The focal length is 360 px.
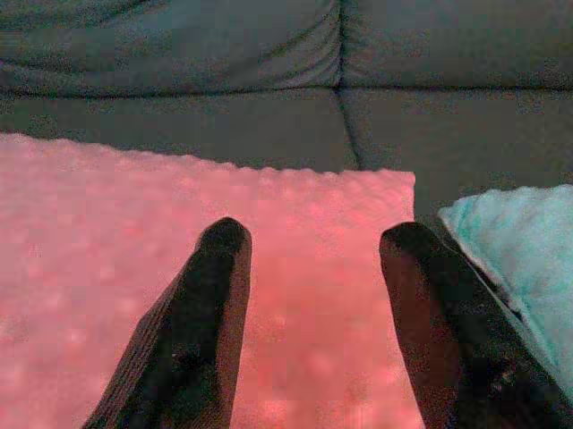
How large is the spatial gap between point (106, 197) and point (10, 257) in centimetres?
4.4

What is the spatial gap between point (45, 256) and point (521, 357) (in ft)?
0.510

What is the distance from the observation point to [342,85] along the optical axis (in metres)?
0.449

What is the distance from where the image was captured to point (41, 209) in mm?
158

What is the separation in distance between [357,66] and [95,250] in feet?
1.203

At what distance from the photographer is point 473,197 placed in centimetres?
24.9

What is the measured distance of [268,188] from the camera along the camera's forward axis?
18.8cm

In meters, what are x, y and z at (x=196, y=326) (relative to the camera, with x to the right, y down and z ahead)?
(-0.015, 0.019, 0.061)

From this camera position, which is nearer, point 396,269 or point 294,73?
point 396,269

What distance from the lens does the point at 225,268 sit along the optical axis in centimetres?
7.1

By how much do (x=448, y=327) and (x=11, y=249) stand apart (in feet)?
0.515

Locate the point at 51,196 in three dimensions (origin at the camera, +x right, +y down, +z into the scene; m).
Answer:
(-0.108, -0.007, 0.164)

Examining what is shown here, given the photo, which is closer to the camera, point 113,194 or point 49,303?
point 49,303

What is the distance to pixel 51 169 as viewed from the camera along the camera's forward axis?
0.585 feet

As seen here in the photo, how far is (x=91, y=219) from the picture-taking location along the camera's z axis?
0.157 metres

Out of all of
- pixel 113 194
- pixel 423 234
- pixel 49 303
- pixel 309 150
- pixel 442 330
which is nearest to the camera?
pixel 442 330

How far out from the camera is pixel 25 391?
0.106 m

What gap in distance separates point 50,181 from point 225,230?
0.421ft

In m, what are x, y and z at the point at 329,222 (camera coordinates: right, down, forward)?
(0.021, 0.006, 0.174)

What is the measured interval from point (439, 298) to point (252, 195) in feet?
0.413

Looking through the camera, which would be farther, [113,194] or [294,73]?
[294,73]

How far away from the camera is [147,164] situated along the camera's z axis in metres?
0.189

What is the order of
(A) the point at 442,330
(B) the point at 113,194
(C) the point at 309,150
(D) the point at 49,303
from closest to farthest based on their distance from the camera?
1. (A) the point at 442,330
2. (D) the point at 49,303
3. (B) the point at 113,194
4. (C) the point at 309,150
